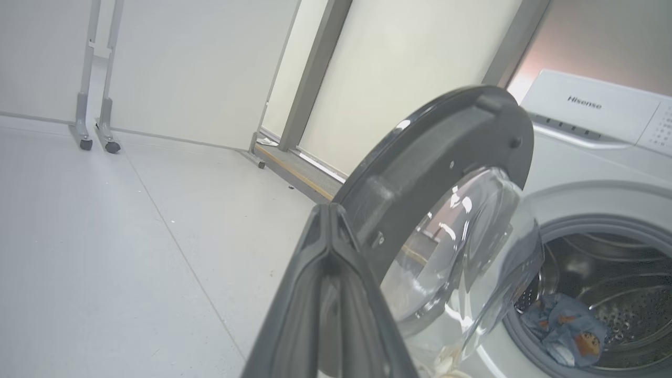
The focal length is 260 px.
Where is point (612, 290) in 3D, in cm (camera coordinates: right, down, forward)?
(78.2, 30.3, 67.6)

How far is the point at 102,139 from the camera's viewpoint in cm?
139.2

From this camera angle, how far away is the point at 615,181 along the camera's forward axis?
1.393 feet

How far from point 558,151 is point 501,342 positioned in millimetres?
422

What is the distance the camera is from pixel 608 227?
1.453ft

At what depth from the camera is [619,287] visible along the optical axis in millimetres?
665

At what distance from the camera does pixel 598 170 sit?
436mm

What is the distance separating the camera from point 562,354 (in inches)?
20.61

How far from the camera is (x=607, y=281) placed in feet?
2.232

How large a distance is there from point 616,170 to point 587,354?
1.304 feet

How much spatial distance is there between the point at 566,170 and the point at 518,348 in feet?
1.272

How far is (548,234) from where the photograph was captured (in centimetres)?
50.1

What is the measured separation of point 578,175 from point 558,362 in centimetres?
39.8

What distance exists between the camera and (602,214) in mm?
448

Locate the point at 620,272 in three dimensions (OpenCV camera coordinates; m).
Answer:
(0.789, 0.247, 0.662)

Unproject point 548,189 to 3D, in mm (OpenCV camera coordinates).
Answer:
(418, 14, 490)
